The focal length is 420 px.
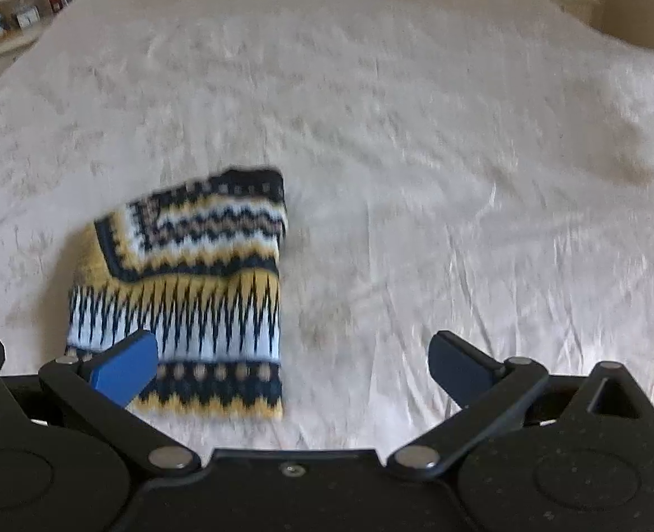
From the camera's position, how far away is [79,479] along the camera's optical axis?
47mm

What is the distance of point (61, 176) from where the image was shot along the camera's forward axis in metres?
0.483

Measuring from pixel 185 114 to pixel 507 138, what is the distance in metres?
0.450

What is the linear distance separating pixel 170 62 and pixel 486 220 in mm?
584

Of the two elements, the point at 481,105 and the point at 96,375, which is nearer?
the point at 96,375

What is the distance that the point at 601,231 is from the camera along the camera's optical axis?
0.407 m

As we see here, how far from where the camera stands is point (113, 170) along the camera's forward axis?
1.593 ft

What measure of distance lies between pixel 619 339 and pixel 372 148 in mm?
359

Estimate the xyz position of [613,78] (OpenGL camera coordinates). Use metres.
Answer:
(0.550, 0.339, -0.589)

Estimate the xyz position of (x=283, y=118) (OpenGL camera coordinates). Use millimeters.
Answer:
(-57, 197, -531)

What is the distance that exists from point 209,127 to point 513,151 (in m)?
0.406

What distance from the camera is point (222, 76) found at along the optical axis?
601 millimetres

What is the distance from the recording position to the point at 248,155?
495 millimetres

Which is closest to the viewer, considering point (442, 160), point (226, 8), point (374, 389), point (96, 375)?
point (96, 375)

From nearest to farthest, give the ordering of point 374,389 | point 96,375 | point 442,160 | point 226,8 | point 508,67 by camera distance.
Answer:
1. point 96,375
2. point 374,389
3. point 442,160
4. point 508,67
5. point 226,8

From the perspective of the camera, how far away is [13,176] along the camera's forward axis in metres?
0.487

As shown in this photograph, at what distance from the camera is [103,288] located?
1.218 ft

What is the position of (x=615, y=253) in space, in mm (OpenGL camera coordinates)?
(328, 10, -391)

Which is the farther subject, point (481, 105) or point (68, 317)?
point (481, 105)

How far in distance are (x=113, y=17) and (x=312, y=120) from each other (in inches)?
27.02

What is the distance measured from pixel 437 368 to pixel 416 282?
0.862ft

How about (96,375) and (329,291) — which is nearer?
(96,375)

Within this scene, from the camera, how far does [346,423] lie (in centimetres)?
31.8
